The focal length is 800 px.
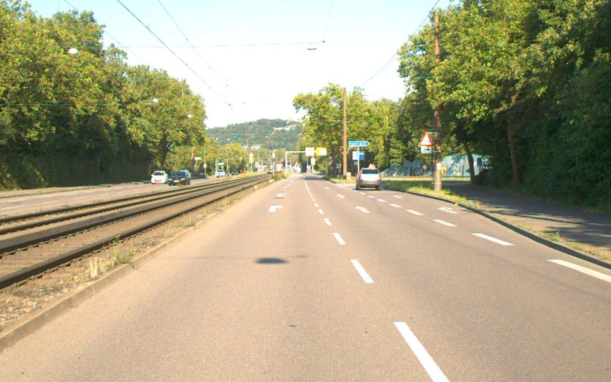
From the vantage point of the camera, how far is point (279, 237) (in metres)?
17.9

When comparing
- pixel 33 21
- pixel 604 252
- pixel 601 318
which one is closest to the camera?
pixel 601 318

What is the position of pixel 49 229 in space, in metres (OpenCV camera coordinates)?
(-5.85, 0.84, 18.68)

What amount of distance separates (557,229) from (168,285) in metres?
11.4

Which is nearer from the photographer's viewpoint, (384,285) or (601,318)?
(601,318)

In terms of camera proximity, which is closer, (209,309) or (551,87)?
(209,309)

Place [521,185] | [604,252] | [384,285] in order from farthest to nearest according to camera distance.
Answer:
[521,185]
[604,252]
[384,285]

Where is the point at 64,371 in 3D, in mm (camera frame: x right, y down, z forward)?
(-1789, 1276, 6069)

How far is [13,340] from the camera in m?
7.00

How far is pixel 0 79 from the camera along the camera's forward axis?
6349cm

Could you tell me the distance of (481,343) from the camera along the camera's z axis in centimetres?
696

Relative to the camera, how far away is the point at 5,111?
2630 inches

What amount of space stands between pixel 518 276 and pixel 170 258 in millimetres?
5751

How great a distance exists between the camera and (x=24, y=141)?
72.9 m

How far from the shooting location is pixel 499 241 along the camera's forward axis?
16915mm

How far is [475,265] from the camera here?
12638 mm

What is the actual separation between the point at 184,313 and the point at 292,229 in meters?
11.8

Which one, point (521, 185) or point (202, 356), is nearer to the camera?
point (202, 356)

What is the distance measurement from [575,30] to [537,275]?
22.8 m

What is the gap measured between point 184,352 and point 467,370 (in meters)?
2.29

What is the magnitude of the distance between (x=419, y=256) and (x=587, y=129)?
15.3 meters

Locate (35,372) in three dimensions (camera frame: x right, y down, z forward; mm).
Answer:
(-1976, 1266, 5984)

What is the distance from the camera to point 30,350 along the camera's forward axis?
6711 mm
